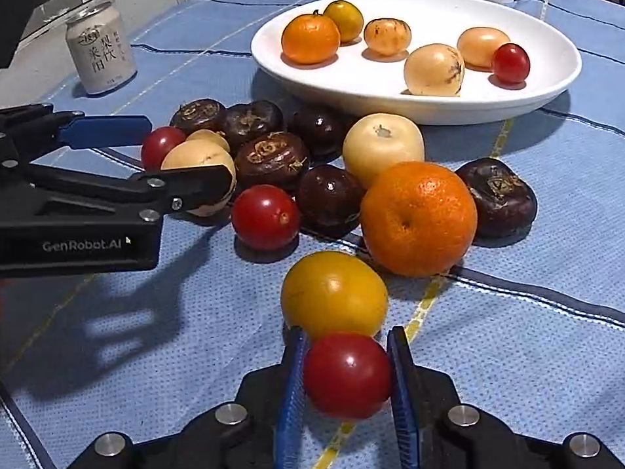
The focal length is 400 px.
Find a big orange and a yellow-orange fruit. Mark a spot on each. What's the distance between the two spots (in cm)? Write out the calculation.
Big orange: pixel (418, 218), depth ≈ 14.6 cm
Yellow-orange fruit: pixel (335, 293), depth ≈ 13.0 cm
Gap across the image ≈ 3.9 cm
Depth gap = 14.6 - 13.0 = 1.6 cm
Total distance = sqrt(gap across the image^2 + depth gap^2) = sqrt(3.9^2 + 1.6^2) = 4.2 cm
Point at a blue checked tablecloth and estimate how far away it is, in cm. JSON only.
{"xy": [608, 262], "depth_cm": 16.5}
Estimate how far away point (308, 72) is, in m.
0.29
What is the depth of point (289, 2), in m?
0.48
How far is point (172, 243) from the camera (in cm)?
19.6
